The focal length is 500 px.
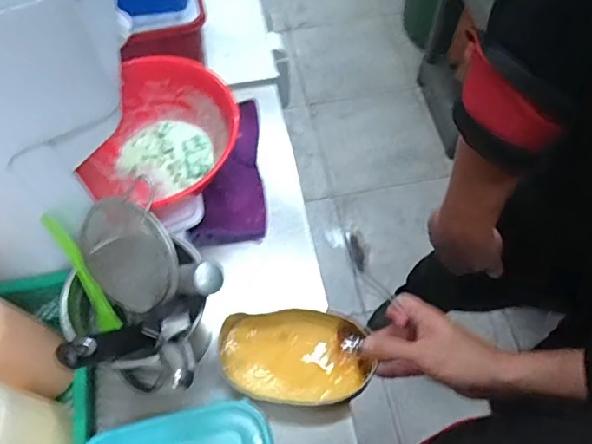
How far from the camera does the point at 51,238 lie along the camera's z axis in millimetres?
467

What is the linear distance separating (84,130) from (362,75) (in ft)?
5.013

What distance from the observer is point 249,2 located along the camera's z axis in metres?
0.867

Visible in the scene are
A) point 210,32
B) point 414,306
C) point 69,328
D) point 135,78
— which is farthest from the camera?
point 210,32

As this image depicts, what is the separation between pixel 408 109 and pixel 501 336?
2.666 feet

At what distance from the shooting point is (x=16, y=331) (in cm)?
46.8

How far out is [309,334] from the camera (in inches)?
21.82

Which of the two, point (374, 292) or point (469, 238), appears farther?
point (374, 292)

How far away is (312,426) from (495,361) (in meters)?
0.201

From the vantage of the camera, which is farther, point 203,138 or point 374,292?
point 374,292

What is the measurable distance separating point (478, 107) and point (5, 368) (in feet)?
1.504

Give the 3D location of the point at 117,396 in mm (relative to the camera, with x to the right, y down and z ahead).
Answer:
(-197, 193, 554)

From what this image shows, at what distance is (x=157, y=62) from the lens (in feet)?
1.920

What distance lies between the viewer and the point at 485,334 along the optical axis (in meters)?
1.482

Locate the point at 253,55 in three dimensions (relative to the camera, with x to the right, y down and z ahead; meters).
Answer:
(-0.074, -0.295, 0.885)

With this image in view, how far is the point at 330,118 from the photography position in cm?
171.3

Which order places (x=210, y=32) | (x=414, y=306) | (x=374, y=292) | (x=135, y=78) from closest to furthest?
(x=414, y=306), (x=135, y=78), (x=210, y=32), (x=374, y=292)

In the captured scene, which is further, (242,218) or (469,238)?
(242,218)

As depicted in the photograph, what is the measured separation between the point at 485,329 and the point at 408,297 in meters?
1.067

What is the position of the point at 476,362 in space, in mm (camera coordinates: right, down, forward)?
(172, 133, 475)

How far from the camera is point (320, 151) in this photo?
1667 mm

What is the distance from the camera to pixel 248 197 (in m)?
0.645

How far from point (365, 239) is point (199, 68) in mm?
1059
